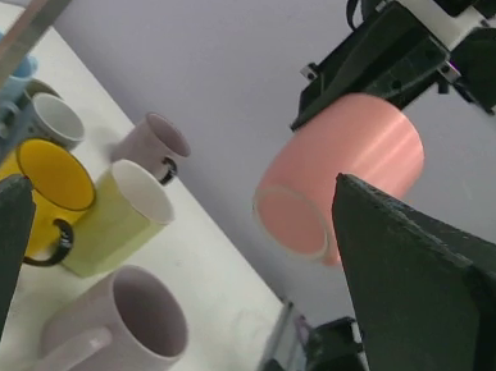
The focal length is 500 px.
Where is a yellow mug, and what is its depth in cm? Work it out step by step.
Position in the image: (62, 182)
Edges: (15, 150), (63, 225)
Span in pixels = sqrt((63 - 15)^2 + (225 - 150)^2) = 89 px
True span: about 8.0 cm
Depth = focal length * true span / span in pixels = 500 * 8.0 / 89 = 44.9 cm
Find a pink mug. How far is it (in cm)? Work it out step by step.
Position in the image: (360, 137)
Edges: (277, 239), (400, 110)
Span in pixels = sqrt((400 - 277)^2 + (239 - 110)^2) = 178 px
True span: about 11.8 cm
Depth = focal length * true span / span in pixels = 500 * 11.8 / 178 = 33.1 cm
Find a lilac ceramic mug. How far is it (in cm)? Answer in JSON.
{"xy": [119, 338], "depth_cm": 38.7}
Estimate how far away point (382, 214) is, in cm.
11.1
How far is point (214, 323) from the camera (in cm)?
65.0
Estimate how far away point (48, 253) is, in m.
0.502
